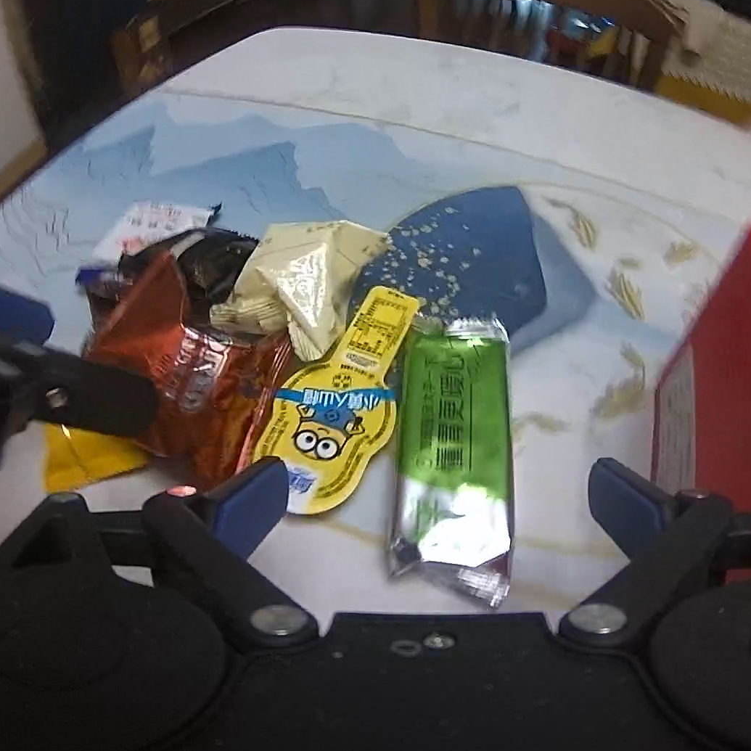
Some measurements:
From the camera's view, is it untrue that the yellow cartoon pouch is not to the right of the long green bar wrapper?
no

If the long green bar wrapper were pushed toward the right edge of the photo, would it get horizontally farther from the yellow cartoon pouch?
yes

